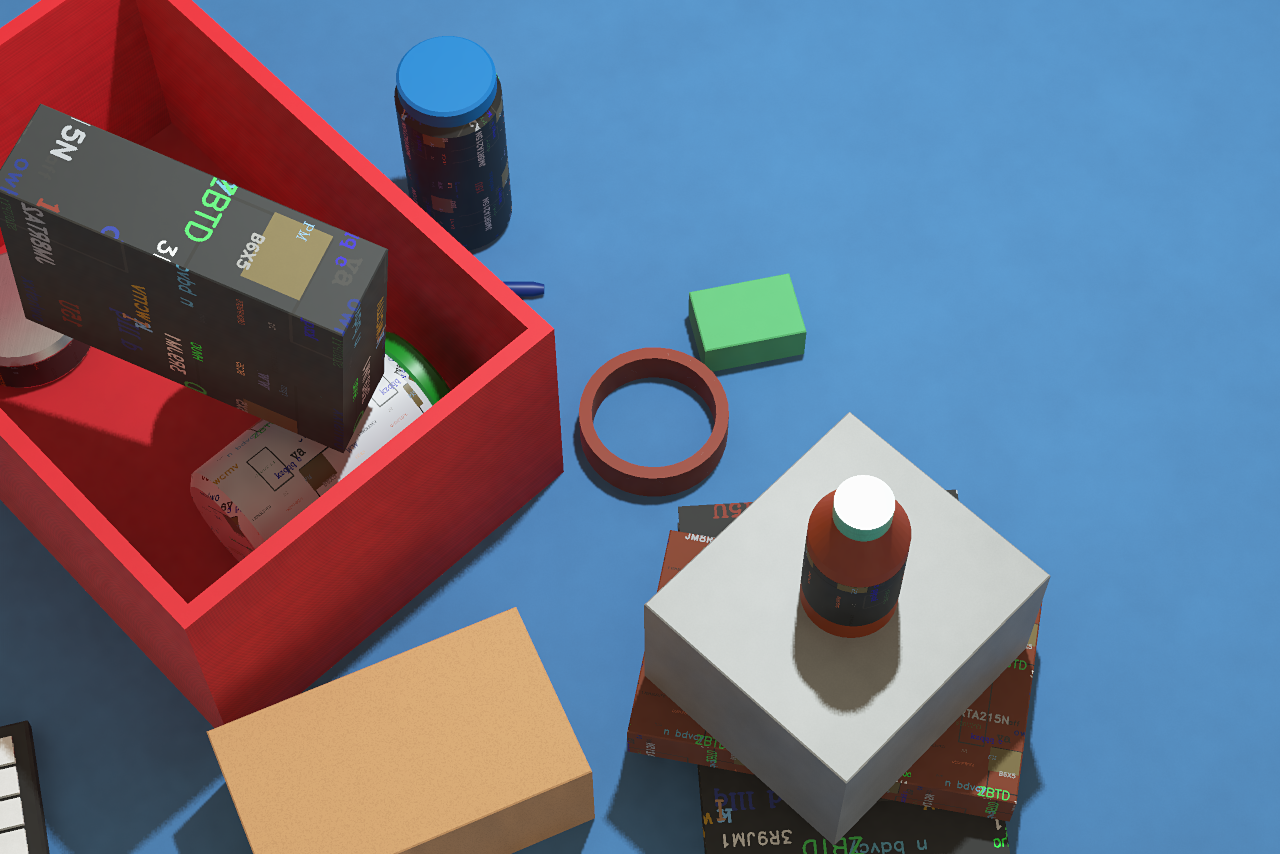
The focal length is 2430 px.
What is the depth value of the jar near column 455, row 138?
[A] 1.1ft
[B] 4.8ft
[C] 0.5ft
[D] 2.3ft
B
What's the depth of the box near column 414, row 755 in this frame?
[A] 1.4ft
[B] 2.5ft
[C] 4.3ft
[D] 0.8ft
C
depth of the surface at column 419, row 97
[A] 1.1ft
[B] 2.3ft
[C] 4.7ft
C
Find the distance between the surface at column 527, row 641 and the camera.
[A] 20.6ft
[B] 9.6ft
[C] 4.4ft
C
How far away does the surface at column 506, row 451 sit from the point where this was shot?
[A] 4.6ft
[B] 3.3ft
[C] 2.3ft
[D] 1.6ft
A
At what distance from the camera does the surface at column 560, row 434 appear?
[A] 2.9ft
[B] 4.7ft
B
Work out how far the box near column 414, row 755 is from the surface at column 506, row 451.
[A] 1.3ft
[B] 0.6ft
B
please estimate depth for the surface at column 274, row 184
[A] 3.4ft
[B] 5.0ft
B
